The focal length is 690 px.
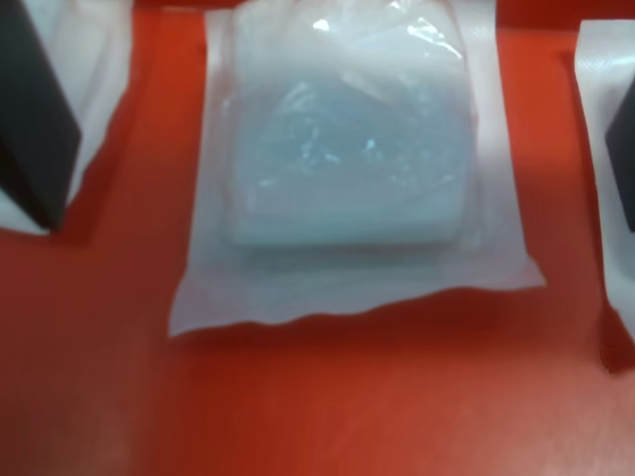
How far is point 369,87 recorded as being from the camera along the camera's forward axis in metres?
0.133

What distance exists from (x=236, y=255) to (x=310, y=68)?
40 millimetres

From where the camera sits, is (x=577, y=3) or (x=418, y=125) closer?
(x=418, y=125)

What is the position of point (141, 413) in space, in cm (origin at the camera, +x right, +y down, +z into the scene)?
(-3.4, 3.4, 13.6)

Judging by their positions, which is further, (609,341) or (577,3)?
(577,3)

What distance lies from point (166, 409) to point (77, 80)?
8.2 cm

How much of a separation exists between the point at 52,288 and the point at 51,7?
7.0cm

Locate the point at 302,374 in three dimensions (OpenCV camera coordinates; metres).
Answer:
(-0.003, 0.027, 0.138)

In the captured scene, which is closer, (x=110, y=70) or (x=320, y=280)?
(x=320, y=280)

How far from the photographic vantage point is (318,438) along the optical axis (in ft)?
0.433

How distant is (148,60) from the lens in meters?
0.174

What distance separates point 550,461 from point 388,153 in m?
0.064

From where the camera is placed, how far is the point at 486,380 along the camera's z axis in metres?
0.134

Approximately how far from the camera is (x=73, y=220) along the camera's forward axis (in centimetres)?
15.6

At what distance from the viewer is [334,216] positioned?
0.440 ft

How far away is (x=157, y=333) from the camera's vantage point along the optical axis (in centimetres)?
14.3

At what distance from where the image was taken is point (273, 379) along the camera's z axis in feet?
0.451

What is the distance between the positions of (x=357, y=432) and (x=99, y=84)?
0.334ft

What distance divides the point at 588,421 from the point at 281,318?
0.060 metres

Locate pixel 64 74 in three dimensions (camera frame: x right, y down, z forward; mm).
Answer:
(-60, -39, 166)

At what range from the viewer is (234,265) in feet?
0.461
